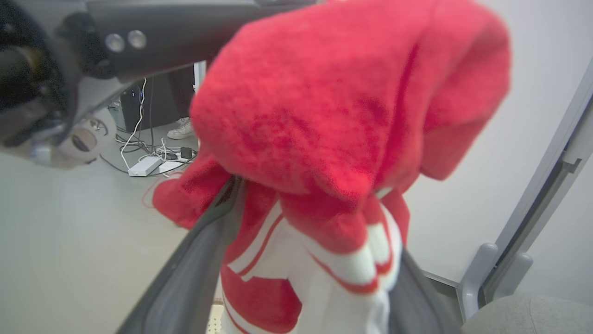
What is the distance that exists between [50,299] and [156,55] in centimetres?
87.3

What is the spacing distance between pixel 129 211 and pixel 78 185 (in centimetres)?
38.1

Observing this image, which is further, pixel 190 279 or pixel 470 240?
pixel 470 240

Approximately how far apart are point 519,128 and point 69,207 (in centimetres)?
148.7

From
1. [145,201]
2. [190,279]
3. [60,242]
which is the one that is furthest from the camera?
[145,201]

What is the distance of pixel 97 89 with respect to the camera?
6.2 centimetres

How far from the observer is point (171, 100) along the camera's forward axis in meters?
1.650

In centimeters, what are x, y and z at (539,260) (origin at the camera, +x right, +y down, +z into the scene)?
(61.7, 24.2, 53.3)

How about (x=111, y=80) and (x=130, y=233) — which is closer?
(x=111, y=80)

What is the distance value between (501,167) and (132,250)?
1.078 meters

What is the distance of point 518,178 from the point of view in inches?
19.72

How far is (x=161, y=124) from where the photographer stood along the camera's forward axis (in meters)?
1.696

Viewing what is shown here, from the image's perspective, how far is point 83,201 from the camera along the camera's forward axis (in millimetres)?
925

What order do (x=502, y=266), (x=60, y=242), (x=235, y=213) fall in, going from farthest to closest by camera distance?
1. (x=60, y=242)
2. (x=502, y=266)
3. (x=235, y=213)

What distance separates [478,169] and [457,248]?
0.236 m

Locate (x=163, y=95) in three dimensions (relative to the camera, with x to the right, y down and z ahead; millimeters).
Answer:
(-919, -487, 1571)

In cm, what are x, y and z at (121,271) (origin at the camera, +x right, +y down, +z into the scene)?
(-52.1, 31.9, 65.8)

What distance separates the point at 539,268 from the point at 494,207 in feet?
0.687

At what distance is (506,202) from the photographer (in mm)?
526

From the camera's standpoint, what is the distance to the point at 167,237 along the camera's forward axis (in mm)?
797

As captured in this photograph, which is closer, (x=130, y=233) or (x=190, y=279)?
(x=190, y=279)

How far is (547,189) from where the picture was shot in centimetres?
48.6
